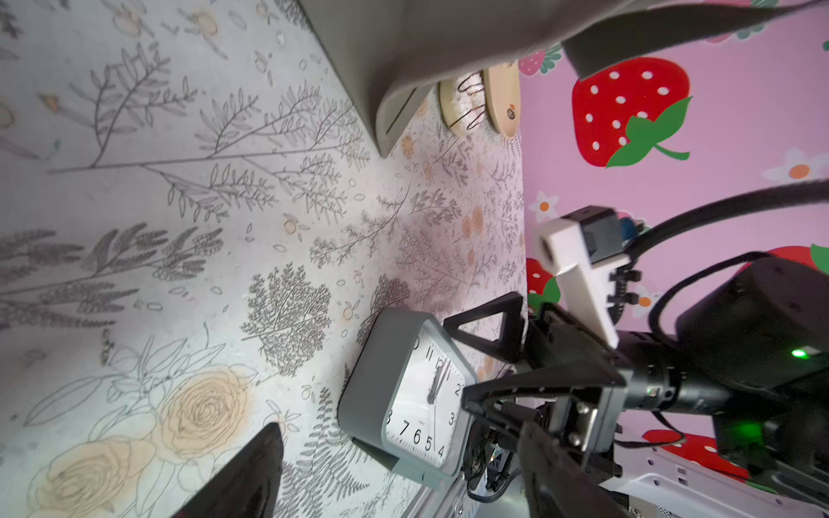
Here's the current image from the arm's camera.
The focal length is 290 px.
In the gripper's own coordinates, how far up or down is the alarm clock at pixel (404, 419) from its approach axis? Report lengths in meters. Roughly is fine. Shift 0.11 meters down.
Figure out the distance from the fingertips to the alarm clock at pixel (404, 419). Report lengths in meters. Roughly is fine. It's 0.14 meters.
